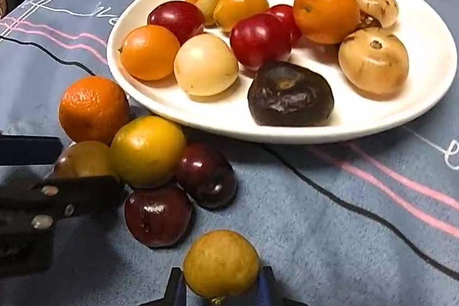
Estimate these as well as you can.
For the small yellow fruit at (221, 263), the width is 2.8 centimetres.
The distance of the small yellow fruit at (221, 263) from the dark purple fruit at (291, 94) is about 9.2 centimetres.
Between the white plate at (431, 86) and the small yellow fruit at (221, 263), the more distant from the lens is the white plate.
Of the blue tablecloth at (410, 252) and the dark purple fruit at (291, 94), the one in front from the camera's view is the blue tablecloth.
